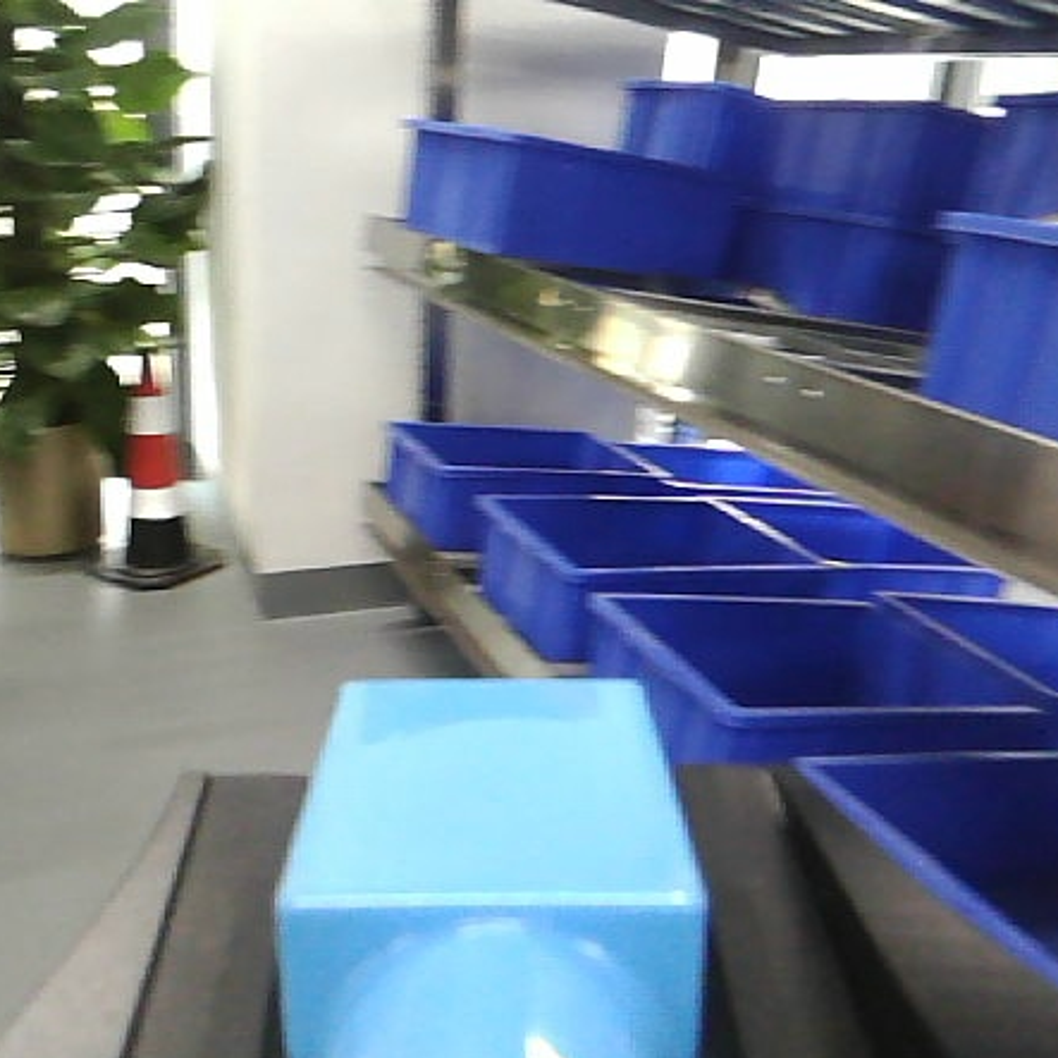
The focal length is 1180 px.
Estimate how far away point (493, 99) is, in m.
2.340
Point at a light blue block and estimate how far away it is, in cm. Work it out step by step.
Location: (490, 908)
Edge pixels: (278, 913), (705, 913)
Apparent size = 705 − 278 = 427 px
Real size ≈ 3.0 cm
Distance from the camera = focal length × real size ÷ apparent size = 1180 × 3.0 ÷ 427 = 8.3 cm
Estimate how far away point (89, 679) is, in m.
2.390
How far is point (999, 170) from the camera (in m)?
1.259
